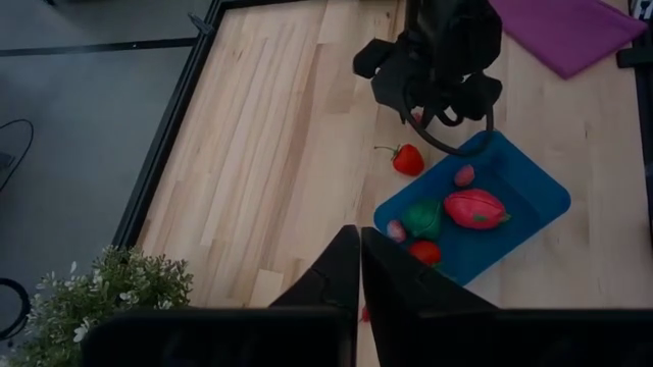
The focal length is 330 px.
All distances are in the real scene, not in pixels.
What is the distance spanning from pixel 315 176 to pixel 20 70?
369.2cm

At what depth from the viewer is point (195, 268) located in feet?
1.715

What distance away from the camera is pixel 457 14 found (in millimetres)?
268

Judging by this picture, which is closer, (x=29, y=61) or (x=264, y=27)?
(x=264, y=27)

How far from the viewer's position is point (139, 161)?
6.719ft

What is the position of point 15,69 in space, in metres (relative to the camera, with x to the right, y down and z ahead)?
(-2.764, -1.038, 2.892)

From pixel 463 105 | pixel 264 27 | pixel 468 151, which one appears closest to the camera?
pixel 463 105

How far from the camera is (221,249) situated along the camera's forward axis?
521 millimetres

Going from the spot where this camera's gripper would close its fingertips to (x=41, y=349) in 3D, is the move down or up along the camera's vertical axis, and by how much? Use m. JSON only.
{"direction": "down", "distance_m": 0.129}

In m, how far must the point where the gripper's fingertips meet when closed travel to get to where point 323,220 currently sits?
0.381

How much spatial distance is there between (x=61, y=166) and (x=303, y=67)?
2.419m

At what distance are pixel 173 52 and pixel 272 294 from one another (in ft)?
7.878

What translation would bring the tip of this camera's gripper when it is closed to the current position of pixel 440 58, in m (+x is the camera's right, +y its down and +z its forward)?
(0.089, -0.133, 0.182)

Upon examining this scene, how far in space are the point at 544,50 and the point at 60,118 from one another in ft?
10.048

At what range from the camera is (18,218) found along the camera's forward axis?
7.160 feet

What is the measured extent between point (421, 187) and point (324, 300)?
0.388m

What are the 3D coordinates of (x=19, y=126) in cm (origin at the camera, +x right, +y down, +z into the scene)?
(-241.9, -47.3, 256.0)

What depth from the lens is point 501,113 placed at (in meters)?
0.469

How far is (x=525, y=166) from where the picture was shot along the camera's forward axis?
396 mm

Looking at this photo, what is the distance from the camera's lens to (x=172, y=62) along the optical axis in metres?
2.296

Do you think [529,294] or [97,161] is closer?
[529,294]

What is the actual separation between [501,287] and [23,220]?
2842 millimetres

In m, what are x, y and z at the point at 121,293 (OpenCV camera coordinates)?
(-0.205, 0.105, 0.324)

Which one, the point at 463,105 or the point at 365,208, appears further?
the point at 365,208

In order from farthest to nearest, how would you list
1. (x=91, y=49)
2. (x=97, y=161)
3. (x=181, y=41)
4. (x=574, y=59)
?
(x=91, y=49)
(x=181, y=41)
(x=97, y=161)
(x=574, y=59)

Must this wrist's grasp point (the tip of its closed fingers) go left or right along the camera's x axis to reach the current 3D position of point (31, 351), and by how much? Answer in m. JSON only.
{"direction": "left", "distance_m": 0.281}

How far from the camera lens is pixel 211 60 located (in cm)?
70.6
